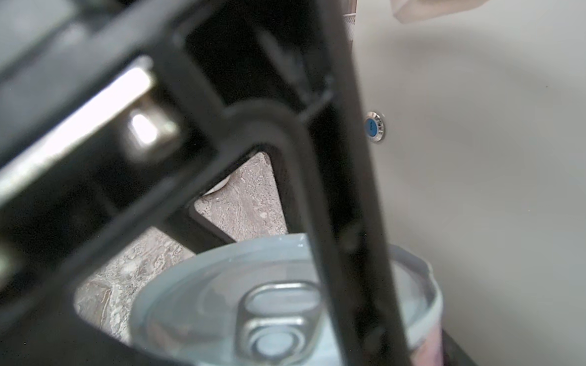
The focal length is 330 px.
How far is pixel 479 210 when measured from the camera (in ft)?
0.744

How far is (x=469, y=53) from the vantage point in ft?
0.651

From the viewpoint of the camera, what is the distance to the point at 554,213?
0.609 feet

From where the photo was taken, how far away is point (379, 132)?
0.289 m

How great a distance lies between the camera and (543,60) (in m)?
0.166

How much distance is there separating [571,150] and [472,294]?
128 mm

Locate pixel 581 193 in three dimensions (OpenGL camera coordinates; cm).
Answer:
(14.7, -0.4, -17.1)

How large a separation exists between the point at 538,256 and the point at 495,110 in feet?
0.279

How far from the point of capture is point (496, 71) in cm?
18.8

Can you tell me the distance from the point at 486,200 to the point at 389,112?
97mm

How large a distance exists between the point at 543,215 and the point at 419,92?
0.106 meters

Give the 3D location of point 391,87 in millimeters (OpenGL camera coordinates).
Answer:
(78, 73, -264)

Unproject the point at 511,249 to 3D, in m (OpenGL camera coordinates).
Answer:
(0.139, -0.039, -0.215)

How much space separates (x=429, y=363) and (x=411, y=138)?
0.715 ft

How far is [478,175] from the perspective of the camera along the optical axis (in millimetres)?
219

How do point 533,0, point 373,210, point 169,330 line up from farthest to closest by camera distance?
1. point 533,0
2. point 169,330
3. point 373,210

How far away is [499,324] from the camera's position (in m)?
0.242

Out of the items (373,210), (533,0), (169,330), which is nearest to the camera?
(373,210)

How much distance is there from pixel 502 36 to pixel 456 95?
4.3 cm

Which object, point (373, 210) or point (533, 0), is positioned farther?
point (533, 0)

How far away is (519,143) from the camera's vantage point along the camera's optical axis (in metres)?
0.190

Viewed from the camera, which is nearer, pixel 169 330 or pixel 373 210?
pixel 373 210

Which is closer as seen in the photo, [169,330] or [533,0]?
[169,330]
